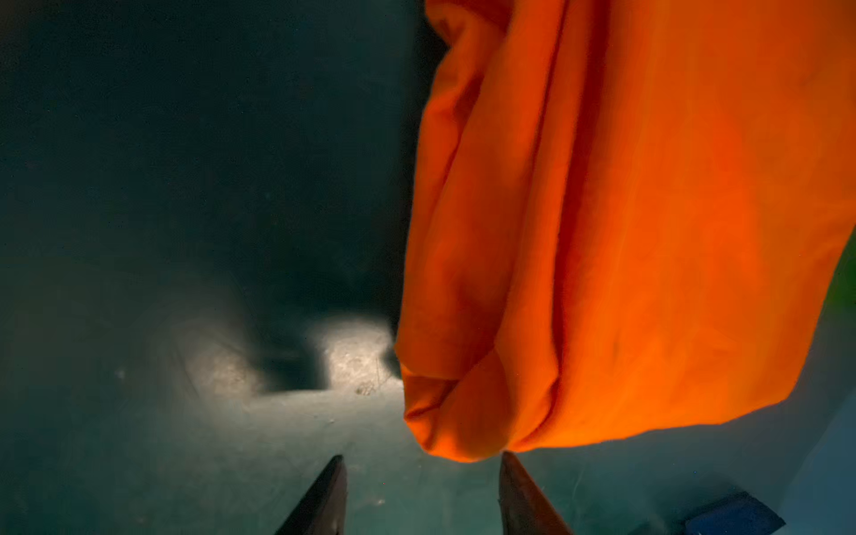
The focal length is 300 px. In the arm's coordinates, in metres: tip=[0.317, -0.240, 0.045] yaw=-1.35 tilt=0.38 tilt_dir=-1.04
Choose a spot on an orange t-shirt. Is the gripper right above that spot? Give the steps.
Orange t-shirt: pixel (720, 201)
Going straight down, the gripper lands at: (417, 434)
Offset right in the image: about 0.115 m
Offset up in the image: about 0.065 m
Image right, in the arm's axes = (cos(yaw), sin(yaw)) = (cos(-1.35), sin(-1.35)) = (0.219, -0.976)
Image up, in the arm's axes = (-sin(yaw), cos(yaw)) = (0.976, 0.219)
Move = offset right * image right + offset up * image up = 0.115 * (0.219, -0.976) + 0.065 * (0.976, 0.219) = (0.089, -0.098) m
Goal = tip + move = (0.317, -0.240) + (0.089, -0.098) = (0.406, -0.338) m
Length of the move = sqrt(0.089^2 + (-0.098)^2) = 0.132 m
Lined up (within 0.02 m)? 0.132 >= 0.02, so no
